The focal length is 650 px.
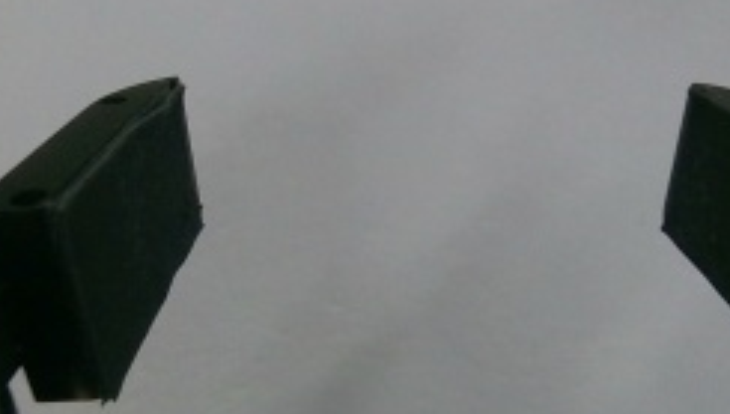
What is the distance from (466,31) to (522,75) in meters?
0.024

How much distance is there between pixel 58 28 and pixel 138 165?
0.157 meters

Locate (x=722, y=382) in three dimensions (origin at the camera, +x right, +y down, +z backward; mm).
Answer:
(82, 40, -146)

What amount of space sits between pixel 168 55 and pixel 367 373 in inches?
4.74

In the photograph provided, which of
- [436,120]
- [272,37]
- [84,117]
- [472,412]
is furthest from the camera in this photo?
[272,37]

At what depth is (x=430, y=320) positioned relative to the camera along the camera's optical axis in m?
0.160

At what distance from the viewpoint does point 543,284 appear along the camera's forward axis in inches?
6.31

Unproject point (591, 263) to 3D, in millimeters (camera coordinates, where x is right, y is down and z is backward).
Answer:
(57, 14, -162)

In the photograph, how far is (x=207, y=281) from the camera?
0.559ft

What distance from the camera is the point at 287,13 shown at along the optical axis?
211mm

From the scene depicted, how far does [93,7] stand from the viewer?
0.724ft

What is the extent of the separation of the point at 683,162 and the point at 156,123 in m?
0.081

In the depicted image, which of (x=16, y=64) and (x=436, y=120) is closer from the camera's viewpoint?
(x=436, y=120)

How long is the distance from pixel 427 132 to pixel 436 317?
0.054 meters

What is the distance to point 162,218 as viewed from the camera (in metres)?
0.097

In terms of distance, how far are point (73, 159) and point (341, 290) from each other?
9.4cm

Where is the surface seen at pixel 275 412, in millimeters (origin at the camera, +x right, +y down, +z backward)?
(-21, 48, -153)

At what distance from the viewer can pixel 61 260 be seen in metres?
0.074

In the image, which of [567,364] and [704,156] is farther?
[567,364]

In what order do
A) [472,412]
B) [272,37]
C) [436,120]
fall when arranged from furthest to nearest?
[272,37] → [436,120] → [472,412]

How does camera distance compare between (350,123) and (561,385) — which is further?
(350,123)

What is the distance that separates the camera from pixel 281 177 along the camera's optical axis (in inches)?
7.19

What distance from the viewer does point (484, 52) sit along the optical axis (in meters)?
0.195
